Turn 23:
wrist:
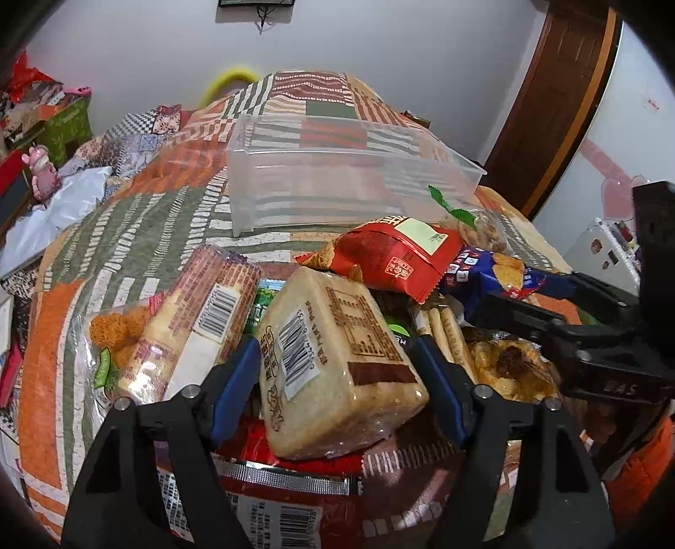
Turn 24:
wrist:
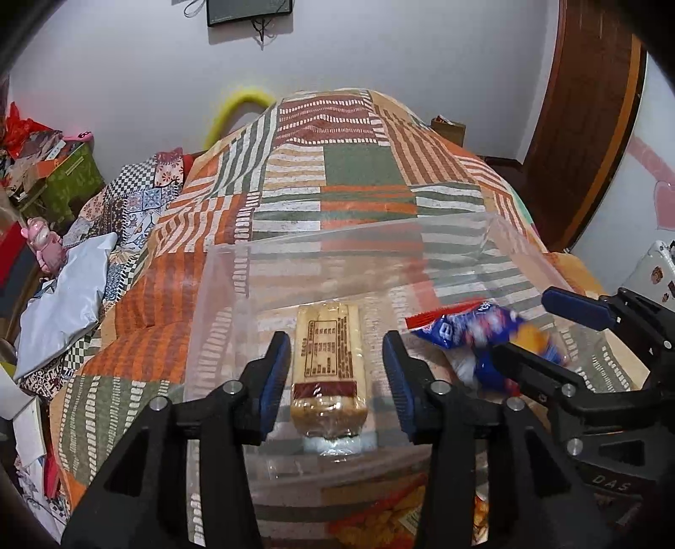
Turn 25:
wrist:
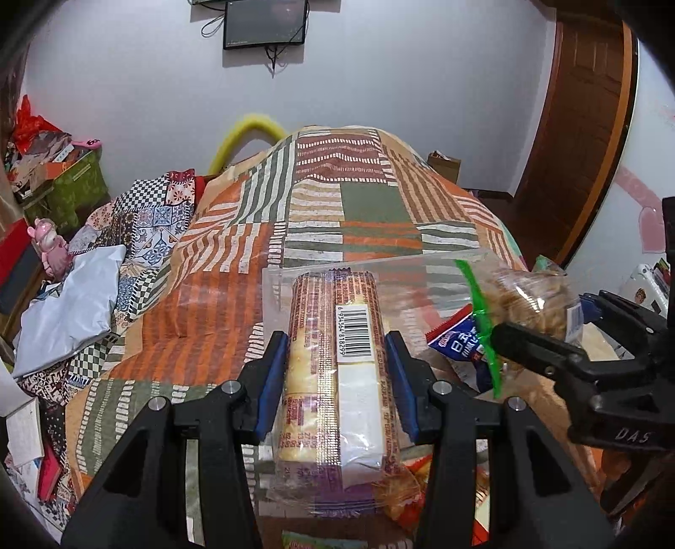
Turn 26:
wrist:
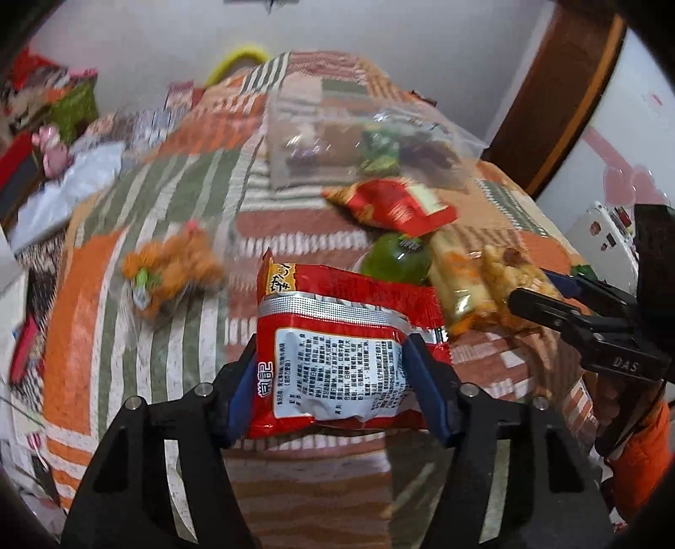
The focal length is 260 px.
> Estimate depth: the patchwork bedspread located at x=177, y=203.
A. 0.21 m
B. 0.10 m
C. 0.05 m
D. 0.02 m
A. 0.21 m
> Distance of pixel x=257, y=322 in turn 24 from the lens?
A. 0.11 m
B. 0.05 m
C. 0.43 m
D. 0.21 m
D. 0.21 m
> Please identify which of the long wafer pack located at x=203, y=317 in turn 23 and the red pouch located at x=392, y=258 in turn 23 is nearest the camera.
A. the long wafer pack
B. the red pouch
A. the long wafer pack
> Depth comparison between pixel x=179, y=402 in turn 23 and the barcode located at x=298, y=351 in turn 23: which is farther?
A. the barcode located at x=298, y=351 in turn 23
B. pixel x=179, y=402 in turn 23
A. the barcode located at x=298, y=351 in turn 23
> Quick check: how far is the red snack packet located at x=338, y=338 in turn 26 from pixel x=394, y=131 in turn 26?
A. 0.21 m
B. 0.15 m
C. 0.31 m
A. 0.21 m
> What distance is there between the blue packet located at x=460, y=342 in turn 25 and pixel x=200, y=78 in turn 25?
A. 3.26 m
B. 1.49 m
B. 1.49 m
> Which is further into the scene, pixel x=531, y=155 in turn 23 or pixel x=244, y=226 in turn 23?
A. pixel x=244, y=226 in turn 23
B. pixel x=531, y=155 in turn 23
B. pixel x=531, y=155 in turn 23
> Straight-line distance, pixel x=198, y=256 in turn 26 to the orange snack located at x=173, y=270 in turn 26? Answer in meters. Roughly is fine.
0.02 m.
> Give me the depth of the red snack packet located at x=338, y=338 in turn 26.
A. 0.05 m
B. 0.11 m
B. 0.11 m
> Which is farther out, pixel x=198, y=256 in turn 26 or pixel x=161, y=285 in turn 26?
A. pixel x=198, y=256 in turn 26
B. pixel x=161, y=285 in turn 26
A. pixel x=198, y=256 in turn 26
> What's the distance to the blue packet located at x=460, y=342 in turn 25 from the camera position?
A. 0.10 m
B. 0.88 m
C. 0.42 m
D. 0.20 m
D. 0.20 m
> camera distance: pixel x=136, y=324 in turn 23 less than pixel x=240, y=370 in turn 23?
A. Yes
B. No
B. No
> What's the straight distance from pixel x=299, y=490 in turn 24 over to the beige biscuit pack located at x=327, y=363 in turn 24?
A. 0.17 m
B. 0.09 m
B. 0.09 m
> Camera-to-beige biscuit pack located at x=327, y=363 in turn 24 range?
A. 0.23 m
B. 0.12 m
B. 0.12 m
